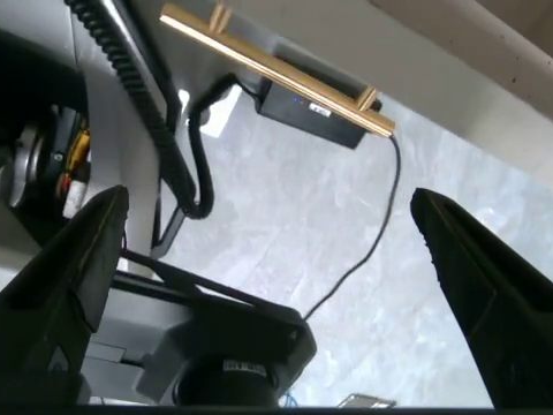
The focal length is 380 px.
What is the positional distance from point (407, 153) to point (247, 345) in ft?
2.392

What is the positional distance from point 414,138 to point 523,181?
0.394m

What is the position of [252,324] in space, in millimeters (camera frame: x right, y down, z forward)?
(-22, 105, 336)

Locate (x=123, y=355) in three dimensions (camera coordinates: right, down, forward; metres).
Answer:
(-0.133, 0.129, 0.316)

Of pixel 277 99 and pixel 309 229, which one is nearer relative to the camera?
pixel 277 99

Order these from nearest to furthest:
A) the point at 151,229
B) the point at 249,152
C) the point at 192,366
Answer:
the point at 192,366 < the point at 151,229 < the point at 249,152

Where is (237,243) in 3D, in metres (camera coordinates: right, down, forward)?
(-0.106, 0.098, 1.007)

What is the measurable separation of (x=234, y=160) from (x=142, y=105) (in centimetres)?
42.1

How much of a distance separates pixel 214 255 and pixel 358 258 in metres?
0.424

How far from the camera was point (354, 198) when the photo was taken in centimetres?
98.1

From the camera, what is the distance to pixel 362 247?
1.098 metres

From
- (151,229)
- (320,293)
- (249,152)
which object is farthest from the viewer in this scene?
(320,293)

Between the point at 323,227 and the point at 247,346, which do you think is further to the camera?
the point at 323,227

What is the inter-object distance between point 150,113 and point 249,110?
36.2 centimetres

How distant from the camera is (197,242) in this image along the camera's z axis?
38.86 inches

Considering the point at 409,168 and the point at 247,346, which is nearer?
the point at 247,346

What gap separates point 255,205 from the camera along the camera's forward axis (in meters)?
0.936

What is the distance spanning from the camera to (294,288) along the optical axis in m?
1.163

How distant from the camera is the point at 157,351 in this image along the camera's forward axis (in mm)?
321

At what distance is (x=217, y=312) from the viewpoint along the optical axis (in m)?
0.324

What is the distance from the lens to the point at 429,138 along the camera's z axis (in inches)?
36.01

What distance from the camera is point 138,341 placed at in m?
0.314

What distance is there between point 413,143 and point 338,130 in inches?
11.12
